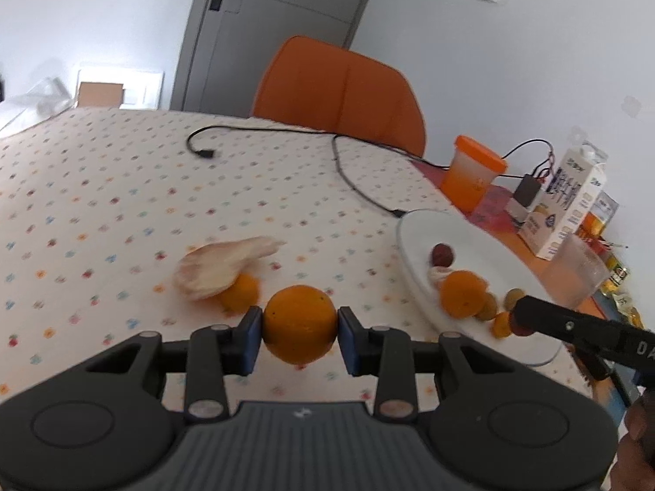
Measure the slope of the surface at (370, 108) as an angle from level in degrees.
70
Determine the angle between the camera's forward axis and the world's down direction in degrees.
56
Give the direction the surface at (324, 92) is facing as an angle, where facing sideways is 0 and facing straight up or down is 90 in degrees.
21
